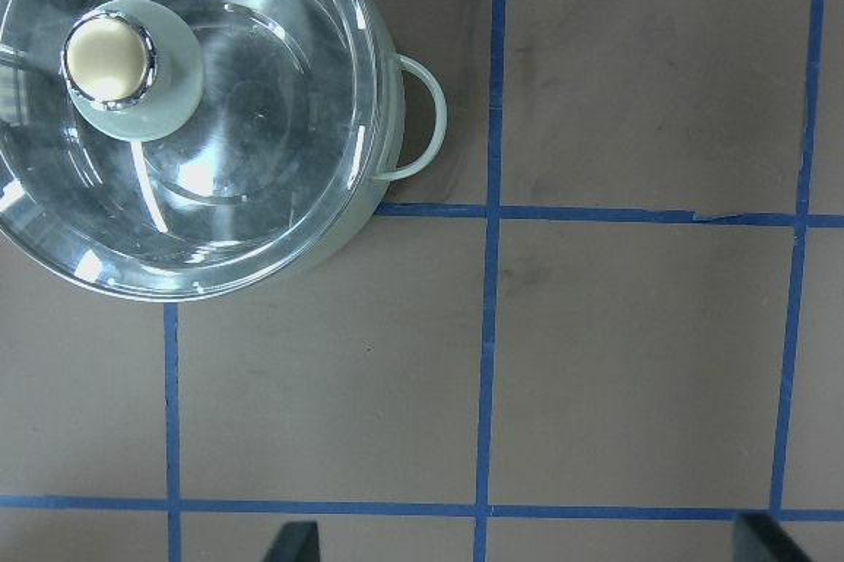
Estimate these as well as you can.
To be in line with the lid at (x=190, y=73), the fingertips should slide 15 centimeters to the left.
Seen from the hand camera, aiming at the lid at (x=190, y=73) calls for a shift up.
